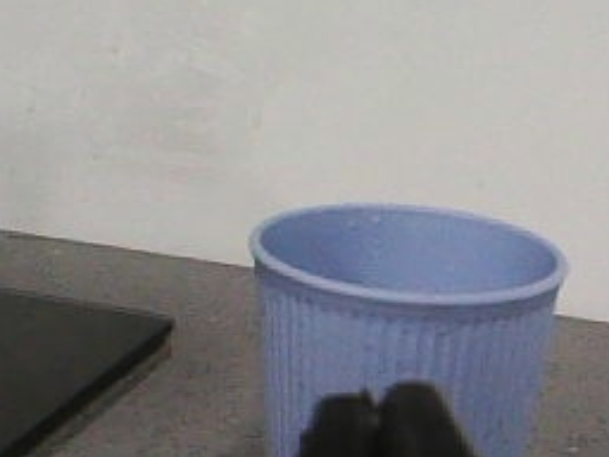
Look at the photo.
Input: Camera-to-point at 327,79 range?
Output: Depth: 58.3 cm.
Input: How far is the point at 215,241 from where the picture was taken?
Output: I'd estimate 62.3 cm.
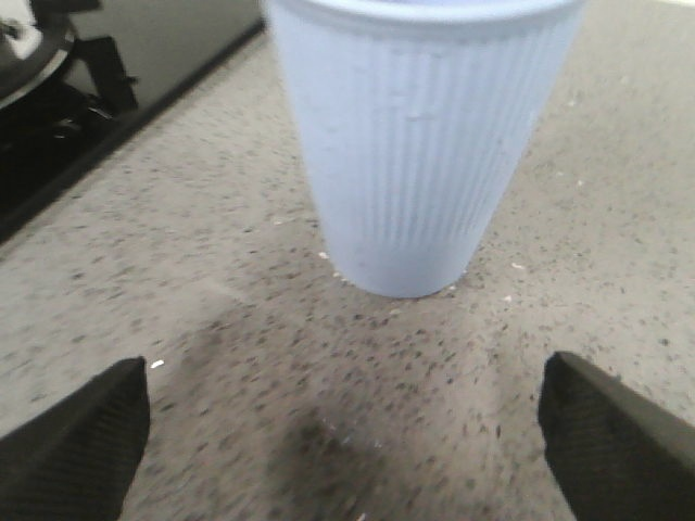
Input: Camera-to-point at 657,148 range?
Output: Depth: 24.9 cm.
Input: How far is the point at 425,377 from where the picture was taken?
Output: I'd estimate 16.8 cm.
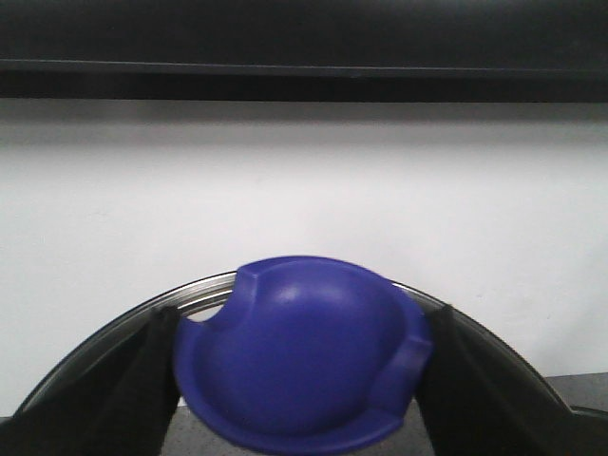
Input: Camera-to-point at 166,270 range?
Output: Depth: 40.2 cm.
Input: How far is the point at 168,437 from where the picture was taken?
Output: I'd estimate 42.5 cm.
